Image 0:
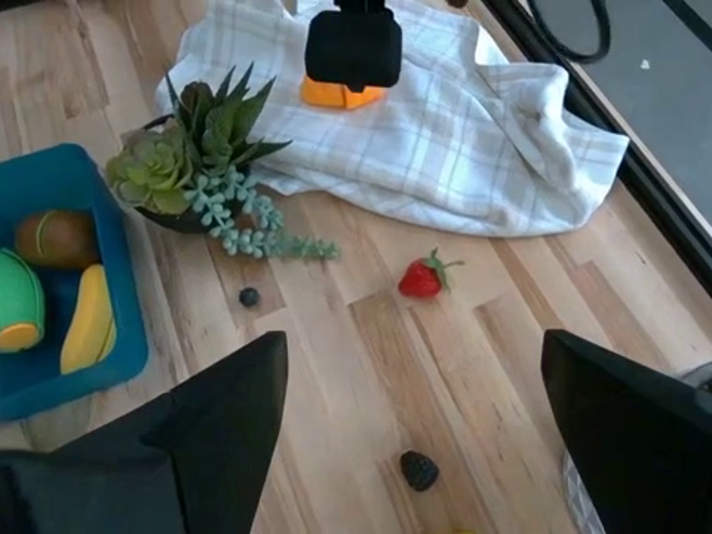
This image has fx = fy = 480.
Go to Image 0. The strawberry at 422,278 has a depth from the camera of 373 mm.
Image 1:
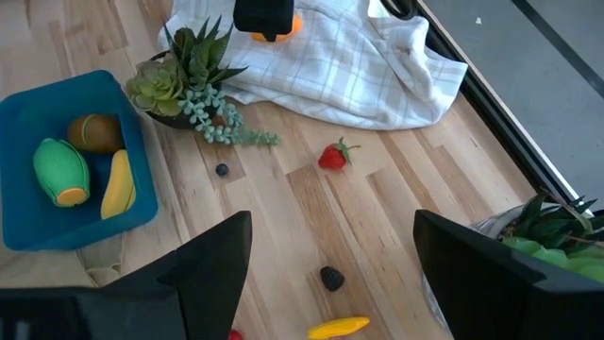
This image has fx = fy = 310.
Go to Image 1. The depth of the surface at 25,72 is 438 mm.
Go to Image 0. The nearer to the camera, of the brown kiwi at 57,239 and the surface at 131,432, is the surface at 131,432.
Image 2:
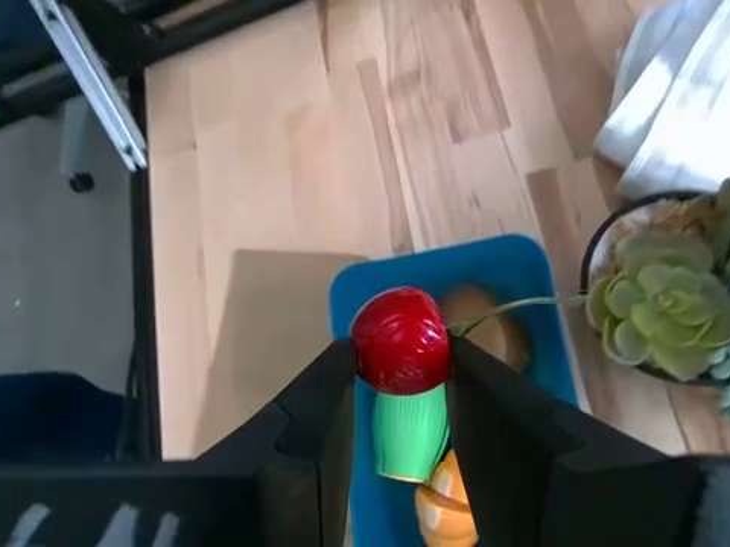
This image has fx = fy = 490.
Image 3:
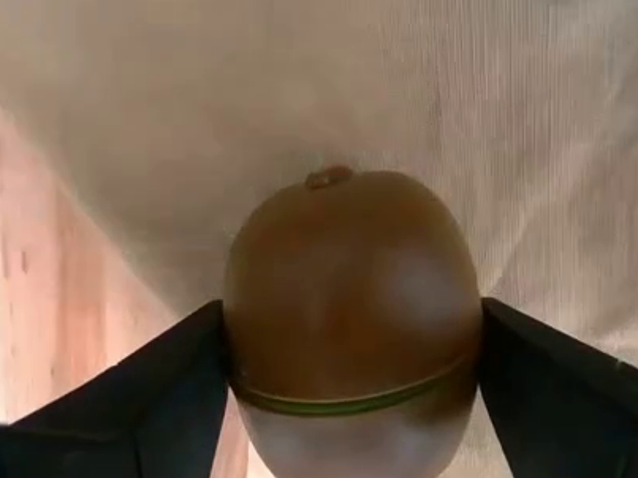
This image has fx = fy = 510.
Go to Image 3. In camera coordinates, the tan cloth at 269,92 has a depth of 106 mm.
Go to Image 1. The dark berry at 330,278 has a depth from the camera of 331 mm.
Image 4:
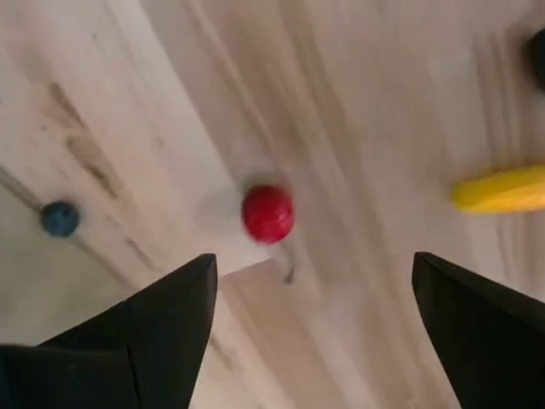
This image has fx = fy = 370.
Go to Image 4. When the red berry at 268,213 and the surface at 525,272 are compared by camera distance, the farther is the surface at 525,272.
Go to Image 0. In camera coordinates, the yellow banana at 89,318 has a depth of 360 mm.
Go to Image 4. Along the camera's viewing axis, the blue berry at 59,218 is 158 mm out.
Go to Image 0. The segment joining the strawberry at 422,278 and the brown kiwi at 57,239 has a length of 278 mm.
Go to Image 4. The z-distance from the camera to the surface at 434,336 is 92 mm.
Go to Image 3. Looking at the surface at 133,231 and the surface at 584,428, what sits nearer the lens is the surface at 584,428.
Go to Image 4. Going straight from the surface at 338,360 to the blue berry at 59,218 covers 157 mm.
